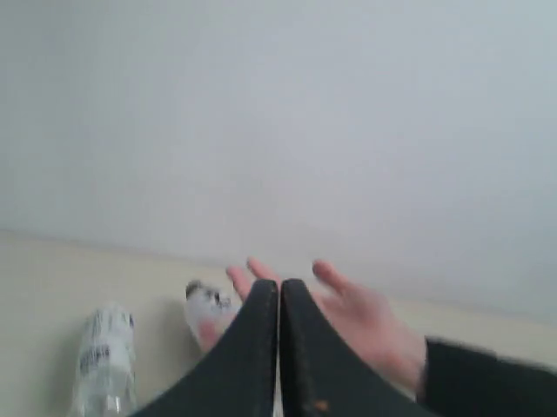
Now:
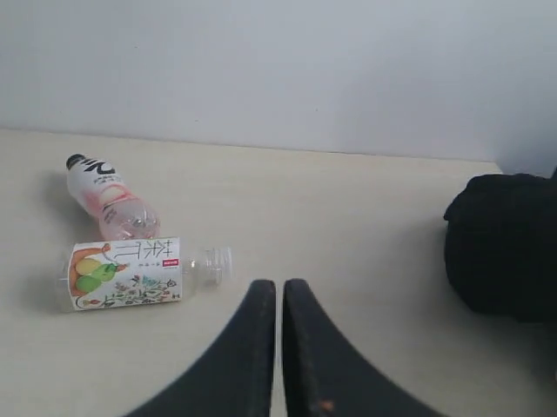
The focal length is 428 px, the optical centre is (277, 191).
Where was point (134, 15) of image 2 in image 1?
[266, 159]
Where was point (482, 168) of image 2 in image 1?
out of view
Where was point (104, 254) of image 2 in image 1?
hidden
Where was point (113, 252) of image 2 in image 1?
hidden
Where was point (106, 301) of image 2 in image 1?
out of view
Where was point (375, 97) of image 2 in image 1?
[510, 245]
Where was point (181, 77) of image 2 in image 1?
[301, 215]
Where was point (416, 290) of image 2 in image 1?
out of view
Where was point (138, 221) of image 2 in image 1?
hidden
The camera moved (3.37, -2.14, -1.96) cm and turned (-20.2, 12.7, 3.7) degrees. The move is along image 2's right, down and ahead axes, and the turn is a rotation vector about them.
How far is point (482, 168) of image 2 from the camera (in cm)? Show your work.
In image 1: out of view, so can't triangulate
Estimated depth ≈ 79.0 cm
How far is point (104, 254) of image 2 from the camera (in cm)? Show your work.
In image 1: hidden, so can't triangulate
Estimated depth ≈ 45.6 cm
